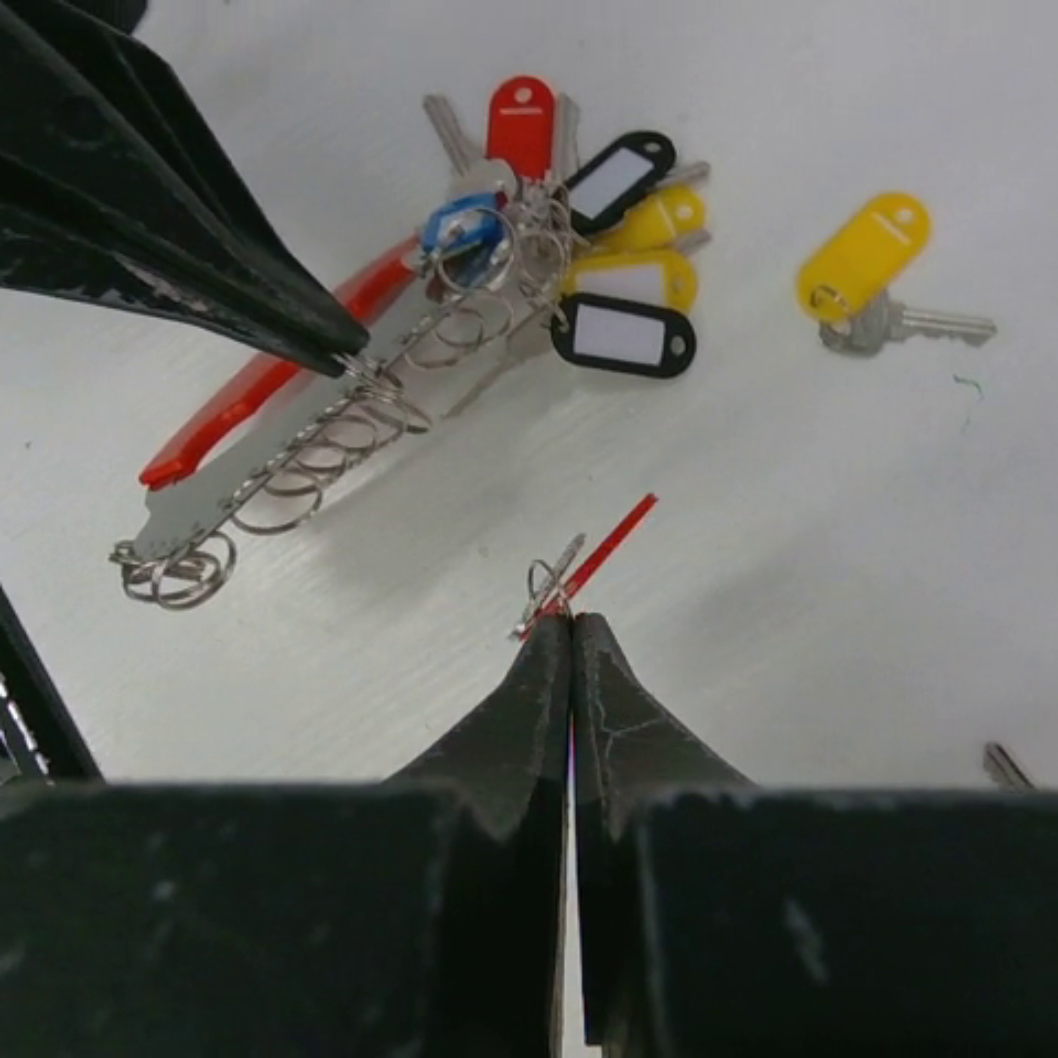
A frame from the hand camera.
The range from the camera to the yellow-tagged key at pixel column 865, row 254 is 263 mm.
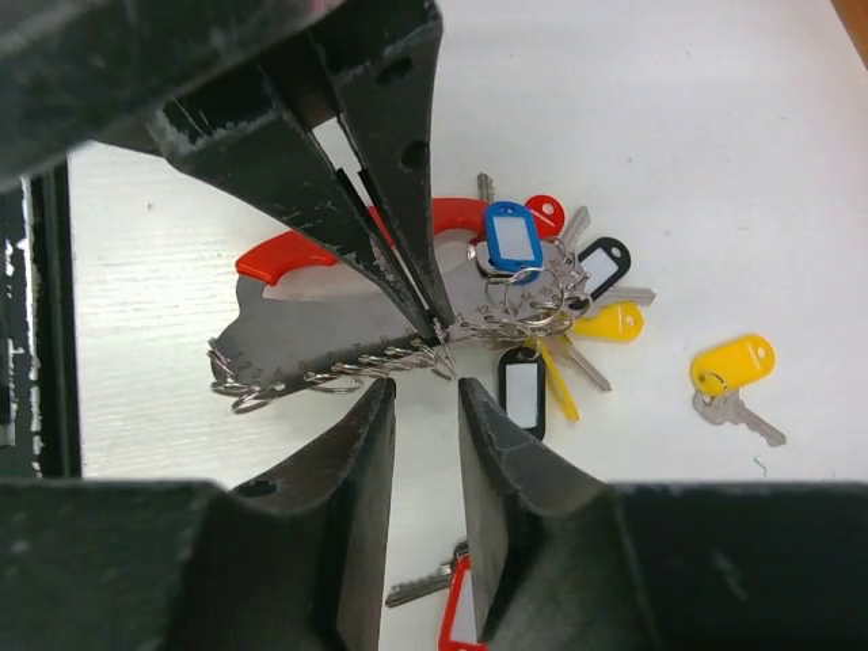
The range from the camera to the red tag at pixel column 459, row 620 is 225 mm.
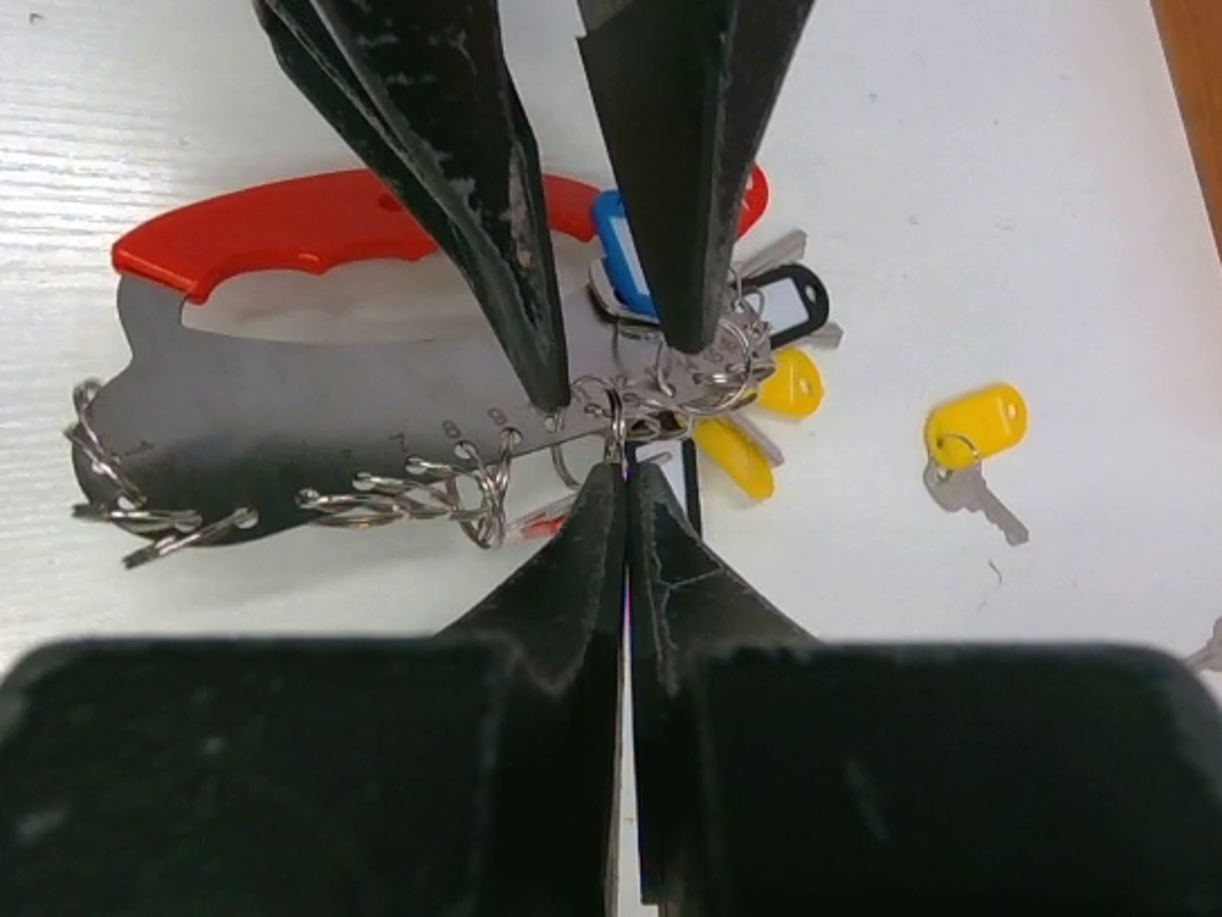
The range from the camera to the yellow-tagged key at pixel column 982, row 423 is 297 mm.
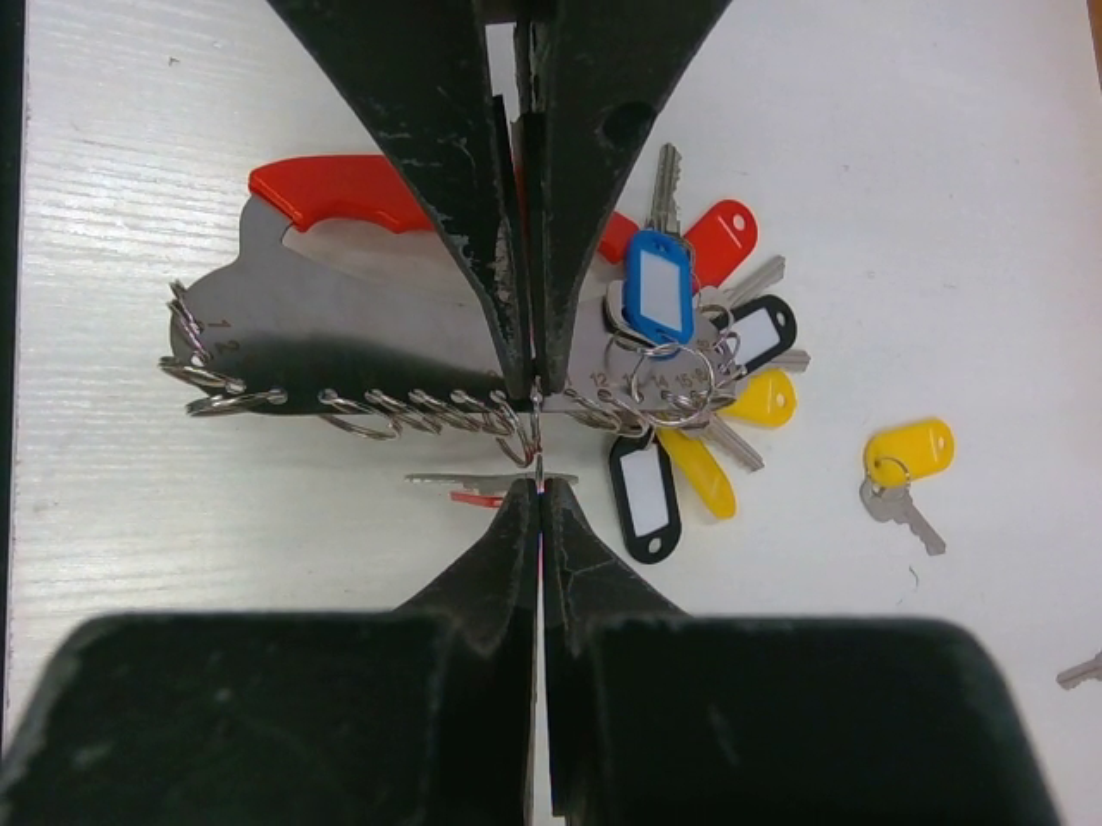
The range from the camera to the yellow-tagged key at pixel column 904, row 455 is 266 mm.
